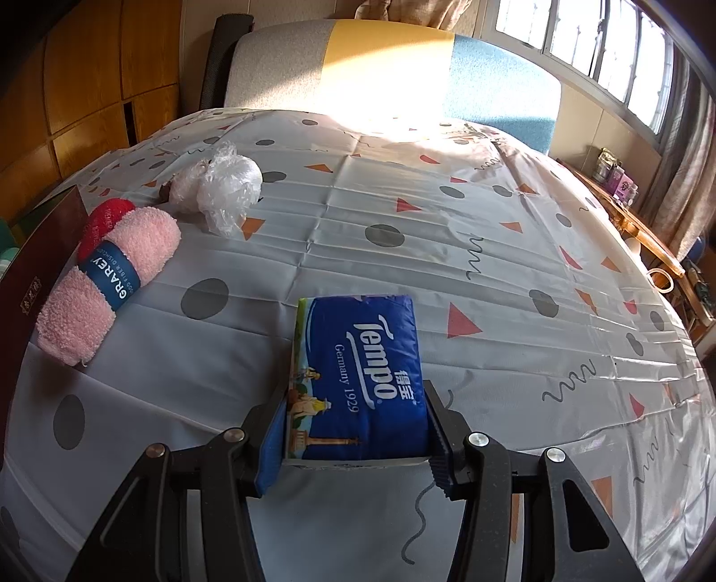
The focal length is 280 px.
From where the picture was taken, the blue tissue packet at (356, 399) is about 0.096 m away.
